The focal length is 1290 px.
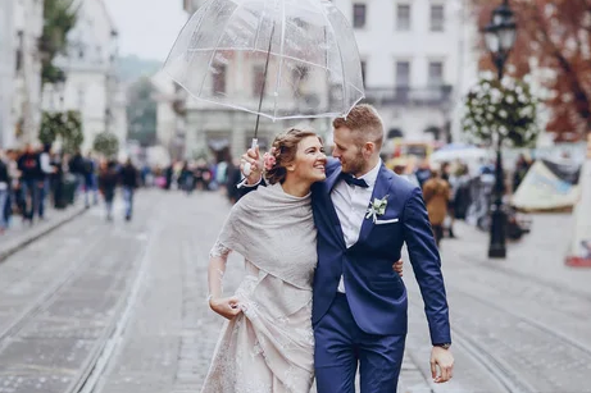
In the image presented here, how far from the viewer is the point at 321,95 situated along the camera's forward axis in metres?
5.83

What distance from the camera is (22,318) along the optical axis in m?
12.5

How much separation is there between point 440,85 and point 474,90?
51698 mm

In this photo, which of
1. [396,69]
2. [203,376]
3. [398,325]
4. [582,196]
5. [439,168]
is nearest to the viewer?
[398,325]

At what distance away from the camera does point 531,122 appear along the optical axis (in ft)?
77.7

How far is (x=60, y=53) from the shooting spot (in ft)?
214

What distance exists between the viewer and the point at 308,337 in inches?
204

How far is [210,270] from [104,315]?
7573 mm

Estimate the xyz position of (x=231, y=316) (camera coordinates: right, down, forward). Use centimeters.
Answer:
(-26, 49, 527)

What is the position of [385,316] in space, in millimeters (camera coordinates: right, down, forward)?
(359, 481, 5168)

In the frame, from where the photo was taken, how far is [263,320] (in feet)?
17.1

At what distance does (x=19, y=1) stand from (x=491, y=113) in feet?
100

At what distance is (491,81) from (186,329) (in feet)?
44.7

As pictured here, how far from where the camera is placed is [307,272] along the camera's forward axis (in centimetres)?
523

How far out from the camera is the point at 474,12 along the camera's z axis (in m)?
45.3

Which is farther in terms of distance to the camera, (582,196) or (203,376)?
(582,196)

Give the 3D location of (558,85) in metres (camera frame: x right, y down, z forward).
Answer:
(8.79, -3.73, 43.12)

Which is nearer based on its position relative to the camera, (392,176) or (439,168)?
(392,176)

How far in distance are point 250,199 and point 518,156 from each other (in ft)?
119

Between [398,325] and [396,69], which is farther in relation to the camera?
[396,69]

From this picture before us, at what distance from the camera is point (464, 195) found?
32907 mm

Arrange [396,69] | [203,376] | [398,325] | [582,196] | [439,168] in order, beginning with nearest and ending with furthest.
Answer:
[398,325]
[203,376]
[582,196]
[439,168]
[396,69]

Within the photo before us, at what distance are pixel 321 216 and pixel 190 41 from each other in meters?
1.15
